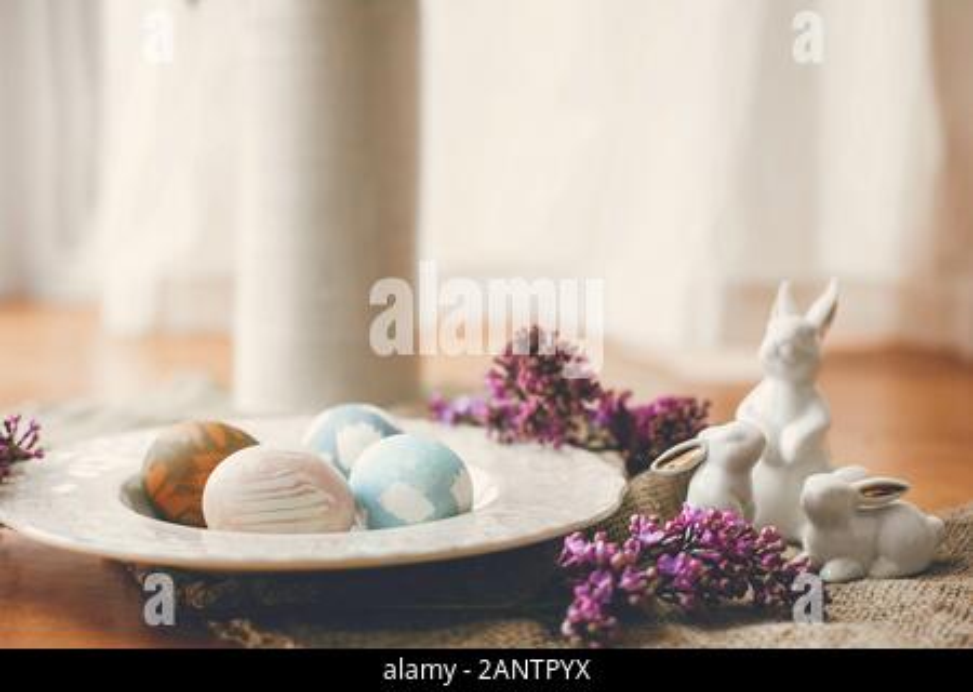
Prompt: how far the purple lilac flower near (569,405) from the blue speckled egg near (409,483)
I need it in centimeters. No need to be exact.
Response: roughly 14 centimeters

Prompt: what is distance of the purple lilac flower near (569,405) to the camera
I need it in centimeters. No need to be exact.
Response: roughly 93 centimeters

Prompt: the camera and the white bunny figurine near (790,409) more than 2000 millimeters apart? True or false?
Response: false

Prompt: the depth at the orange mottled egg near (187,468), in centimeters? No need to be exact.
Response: roughly 82 centimeters

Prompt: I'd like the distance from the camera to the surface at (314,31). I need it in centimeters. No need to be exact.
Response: roughly 120 centimeters

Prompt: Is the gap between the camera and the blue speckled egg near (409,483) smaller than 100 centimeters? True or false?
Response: true

